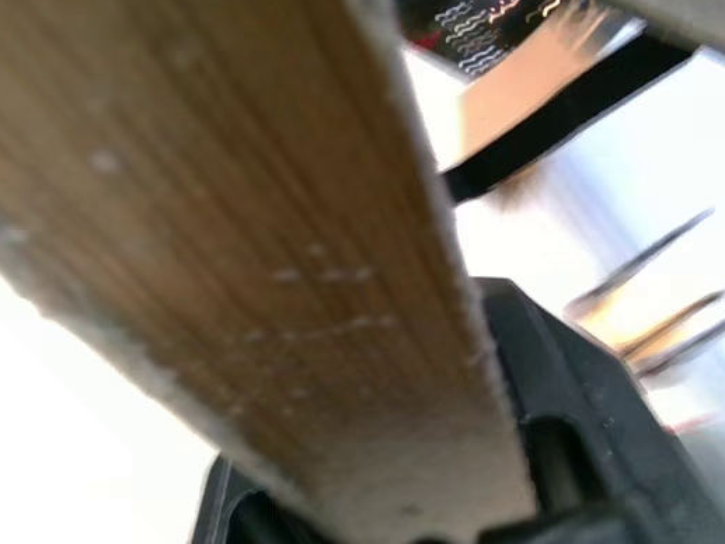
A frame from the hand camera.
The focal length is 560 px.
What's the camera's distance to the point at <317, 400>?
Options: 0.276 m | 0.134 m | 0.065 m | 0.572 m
0.065 m
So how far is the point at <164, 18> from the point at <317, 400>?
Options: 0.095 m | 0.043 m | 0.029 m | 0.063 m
0.043 m
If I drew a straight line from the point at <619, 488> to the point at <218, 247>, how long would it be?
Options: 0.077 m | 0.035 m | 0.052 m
0.052 m
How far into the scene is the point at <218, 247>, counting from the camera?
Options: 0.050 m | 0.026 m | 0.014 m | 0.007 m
0.050 m
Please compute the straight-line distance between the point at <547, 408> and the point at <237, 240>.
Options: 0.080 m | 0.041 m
0.041 m
